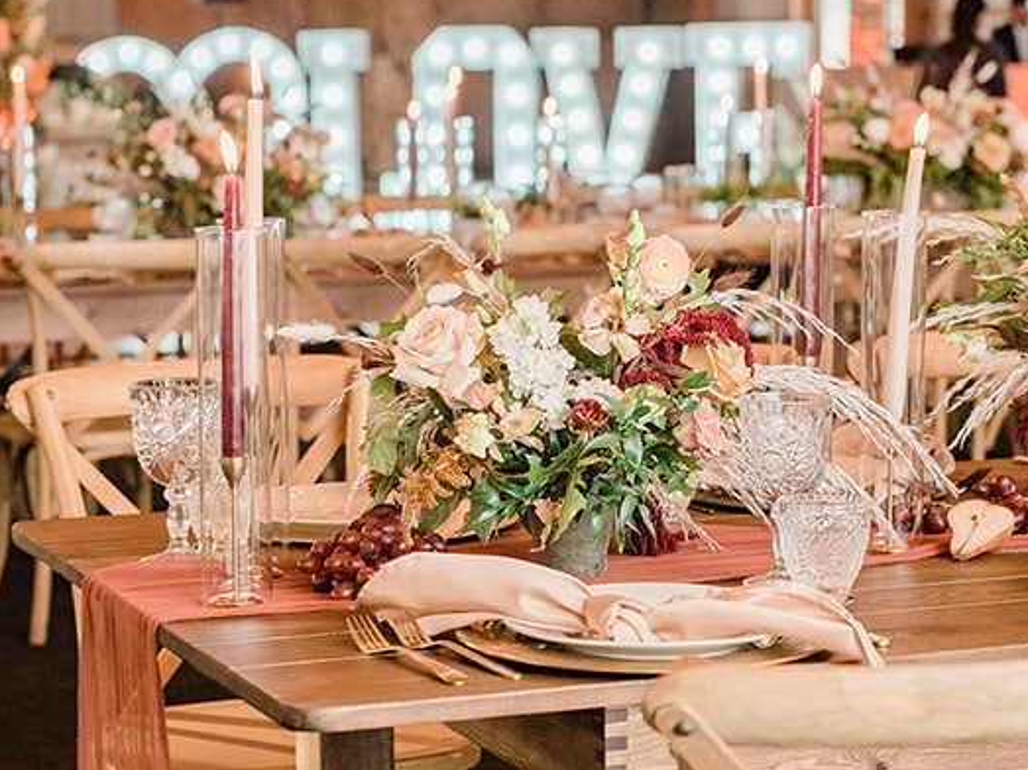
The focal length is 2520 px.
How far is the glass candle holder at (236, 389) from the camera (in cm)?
244.9
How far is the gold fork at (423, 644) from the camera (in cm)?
224.4
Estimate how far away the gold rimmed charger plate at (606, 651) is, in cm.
215.4
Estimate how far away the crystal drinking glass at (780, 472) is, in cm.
247.3
